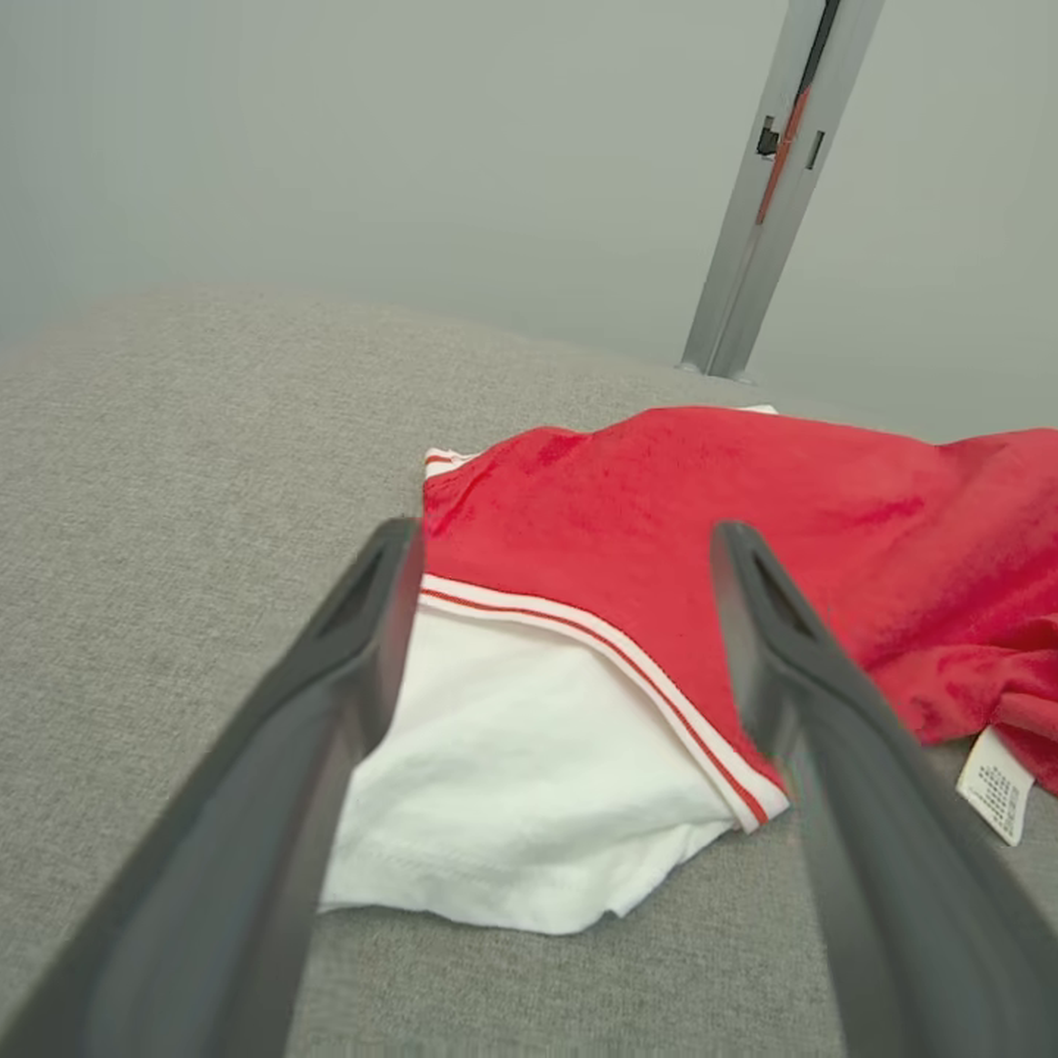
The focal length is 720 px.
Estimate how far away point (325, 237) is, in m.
0.786
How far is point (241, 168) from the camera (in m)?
0.750
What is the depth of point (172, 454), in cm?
32.0
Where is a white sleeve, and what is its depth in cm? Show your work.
Location: (516, 766)
Edge pixels: (514, 928), (583, 641)
Size in the image = √((583 - 514)² + (928 - 641)²) = 295 px
Physical size ≈ 8.4 cm
Distance from the camera = focal length × physical size / size in the image = 720 × 8.4 / 295 = 20.5 cm
